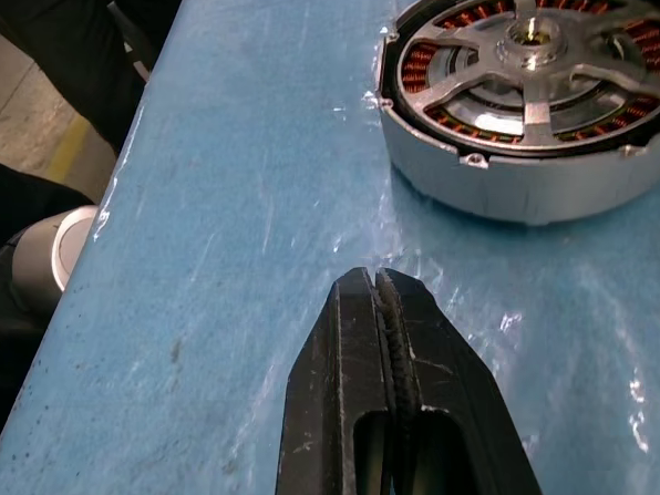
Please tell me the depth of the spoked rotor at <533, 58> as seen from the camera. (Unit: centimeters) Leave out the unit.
12.5
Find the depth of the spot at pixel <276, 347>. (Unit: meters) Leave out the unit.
0.129
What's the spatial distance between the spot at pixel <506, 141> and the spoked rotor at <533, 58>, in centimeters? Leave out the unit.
3.0
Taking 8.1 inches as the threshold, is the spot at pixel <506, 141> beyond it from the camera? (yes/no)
No.
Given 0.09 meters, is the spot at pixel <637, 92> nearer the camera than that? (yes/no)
No.
